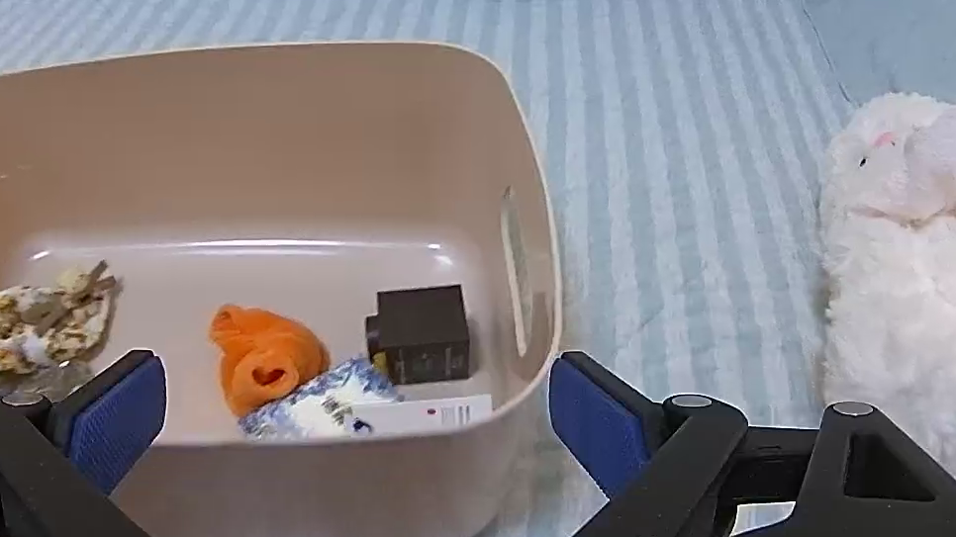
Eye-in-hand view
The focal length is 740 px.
Which arrow key, right or left, moves a cursor on this image from the floral scrunchie toward the blue patterned packet at [319, 404]?
Right.
Put a dot at the midpoint of the dark cube at [423, 335] and the floral scrunchie: is the dark cube at [423, 335] to the dot's left or right?
Right.
Which edge of the photo, left or right, is the blue patterned packet at [319, 404] nearer to?
Left.
